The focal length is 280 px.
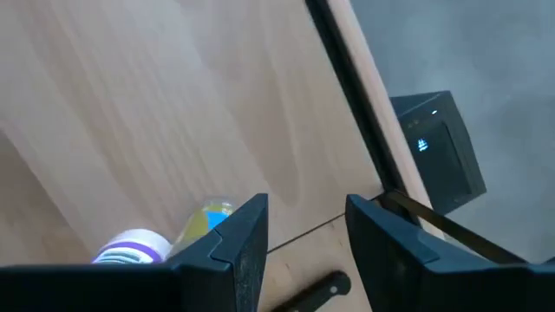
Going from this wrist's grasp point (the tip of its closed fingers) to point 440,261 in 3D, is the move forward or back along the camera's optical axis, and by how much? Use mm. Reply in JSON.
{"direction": "back", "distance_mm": 51}

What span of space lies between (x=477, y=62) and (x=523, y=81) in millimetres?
214

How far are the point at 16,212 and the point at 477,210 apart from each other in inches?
54.52

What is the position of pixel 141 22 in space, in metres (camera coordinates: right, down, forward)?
(-0.084, -0.080, 0.166)

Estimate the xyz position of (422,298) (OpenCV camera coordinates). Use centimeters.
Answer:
(2.9, 3.0, 5.8)

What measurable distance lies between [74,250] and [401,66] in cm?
109.1

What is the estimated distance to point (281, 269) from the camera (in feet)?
0.81

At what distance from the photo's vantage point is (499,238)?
117.7 centimetres

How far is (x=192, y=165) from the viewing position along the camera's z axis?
181 millimetres

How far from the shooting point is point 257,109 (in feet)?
0.59

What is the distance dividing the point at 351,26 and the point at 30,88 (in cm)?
21.3

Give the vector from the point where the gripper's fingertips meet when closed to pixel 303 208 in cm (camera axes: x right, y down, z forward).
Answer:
(0.4, 1.7, 8.5)

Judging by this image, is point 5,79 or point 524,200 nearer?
point 5,79

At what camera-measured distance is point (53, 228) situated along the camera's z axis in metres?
0.22

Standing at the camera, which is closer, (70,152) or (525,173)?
(70,152)

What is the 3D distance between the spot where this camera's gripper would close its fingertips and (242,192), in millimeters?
87

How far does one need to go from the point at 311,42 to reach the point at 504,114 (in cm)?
126.8

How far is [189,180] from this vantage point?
0.18m

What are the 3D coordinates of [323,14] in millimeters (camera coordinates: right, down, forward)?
(29, -101, 198)

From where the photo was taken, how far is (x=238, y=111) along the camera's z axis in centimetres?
18.0

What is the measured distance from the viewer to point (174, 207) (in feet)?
0.60

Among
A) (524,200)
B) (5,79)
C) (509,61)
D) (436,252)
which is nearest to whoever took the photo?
(436,252)

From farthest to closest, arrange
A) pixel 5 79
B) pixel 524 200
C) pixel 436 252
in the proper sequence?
1. pixel 524 200
2. pixel 5 79
3. pixel 436 252

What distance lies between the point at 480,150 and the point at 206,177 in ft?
4.12

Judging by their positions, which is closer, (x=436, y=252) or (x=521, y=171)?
(x=436, y=252)

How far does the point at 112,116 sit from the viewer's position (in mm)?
171

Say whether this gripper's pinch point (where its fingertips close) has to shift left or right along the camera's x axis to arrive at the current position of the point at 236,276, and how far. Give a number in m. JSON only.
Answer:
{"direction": "left", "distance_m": 0.020}
